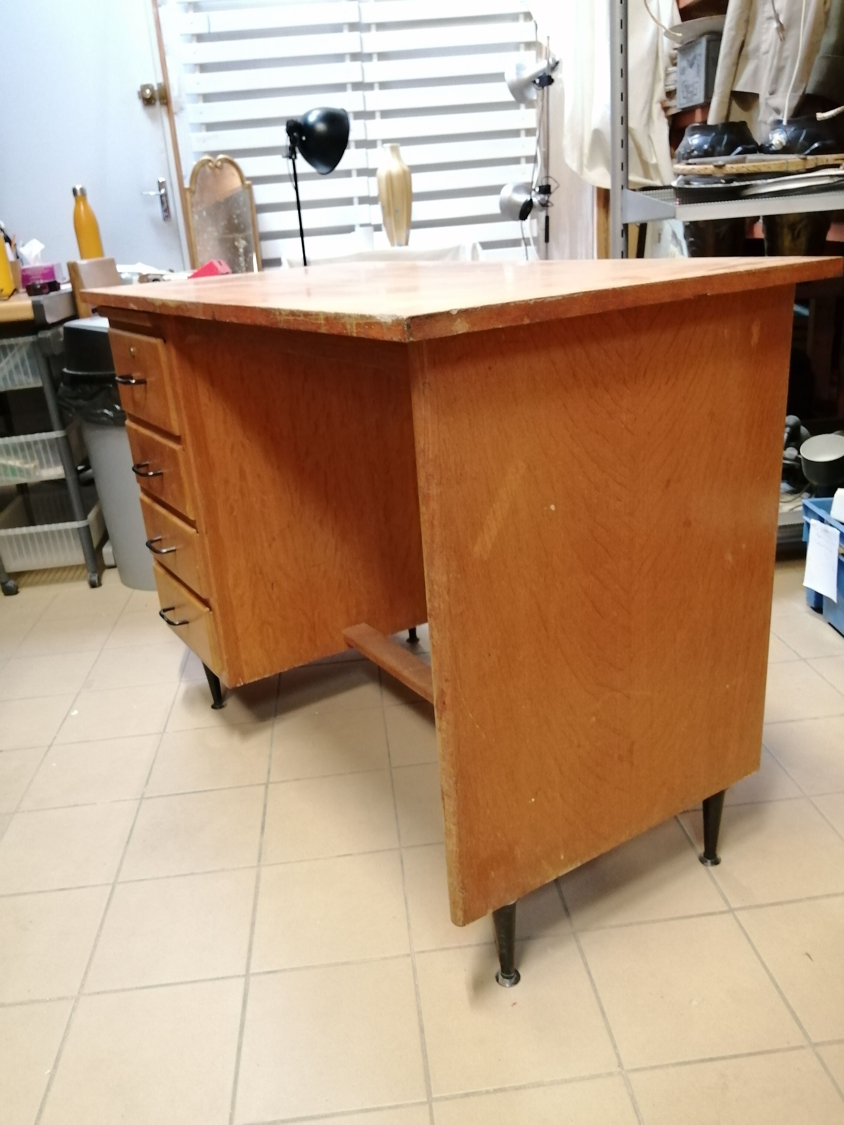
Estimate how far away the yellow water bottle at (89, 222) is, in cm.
258.0
